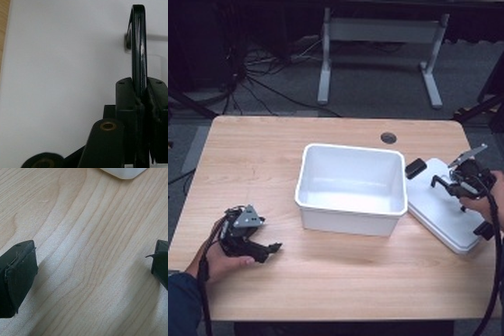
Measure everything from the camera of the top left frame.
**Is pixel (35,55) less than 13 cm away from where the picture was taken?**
nope

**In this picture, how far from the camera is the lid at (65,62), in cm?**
17.6 cm

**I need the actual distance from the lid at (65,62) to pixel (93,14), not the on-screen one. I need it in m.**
0.053 m

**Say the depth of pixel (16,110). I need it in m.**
0.170 m

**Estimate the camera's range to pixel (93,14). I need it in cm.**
18.2 cm

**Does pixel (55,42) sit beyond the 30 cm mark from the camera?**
nope

